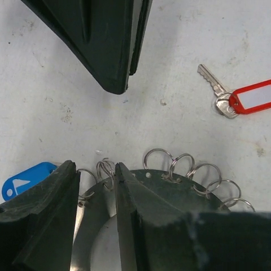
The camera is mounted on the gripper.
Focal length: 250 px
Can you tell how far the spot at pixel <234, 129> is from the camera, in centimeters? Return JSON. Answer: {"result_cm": 20}
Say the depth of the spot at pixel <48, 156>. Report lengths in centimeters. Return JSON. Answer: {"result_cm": 19}
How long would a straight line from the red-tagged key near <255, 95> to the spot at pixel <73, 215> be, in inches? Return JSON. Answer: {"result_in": 7}
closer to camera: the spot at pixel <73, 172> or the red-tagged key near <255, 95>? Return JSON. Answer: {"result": "spot at pixel <73, 172>"}
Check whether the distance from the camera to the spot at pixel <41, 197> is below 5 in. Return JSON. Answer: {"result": true}
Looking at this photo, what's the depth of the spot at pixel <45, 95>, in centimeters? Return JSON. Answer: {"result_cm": 21}
